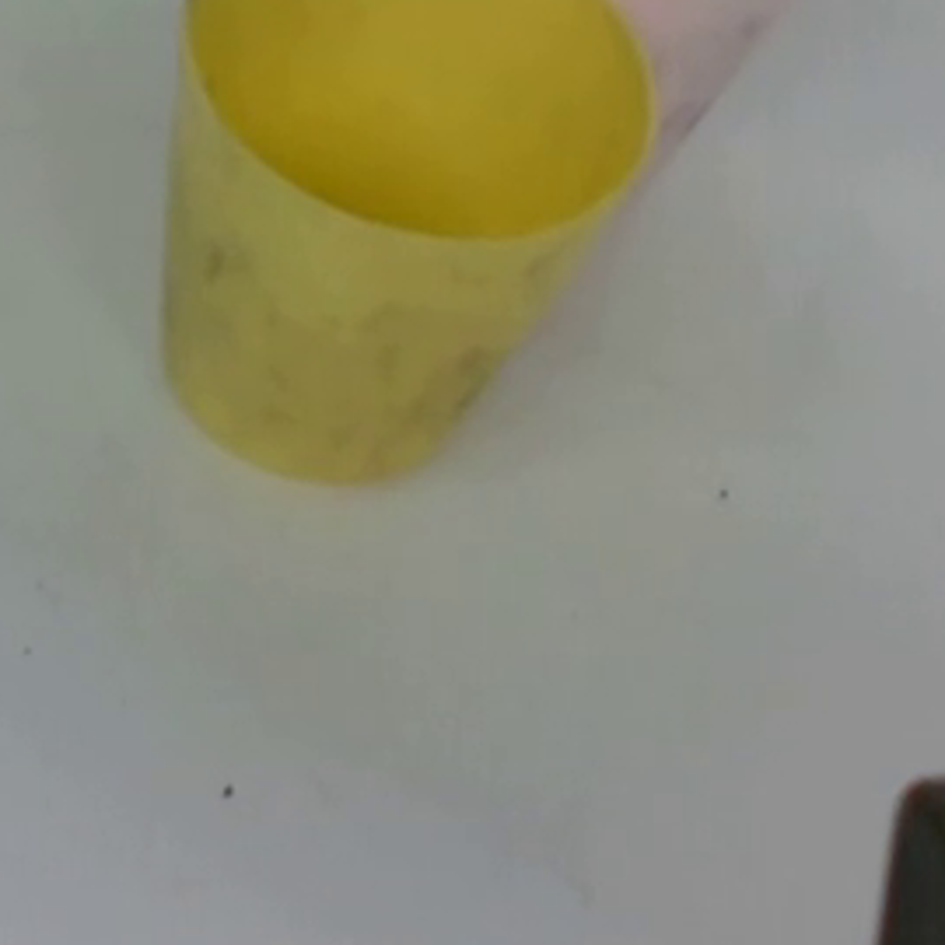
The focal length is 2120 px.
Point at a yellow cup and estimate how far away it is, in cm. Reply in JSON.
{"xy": [400, 180], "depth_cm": 39.0}
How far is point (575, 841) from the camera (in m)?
0.352
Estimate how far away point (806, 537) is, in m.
0.398
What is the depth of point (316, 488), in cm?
38.4
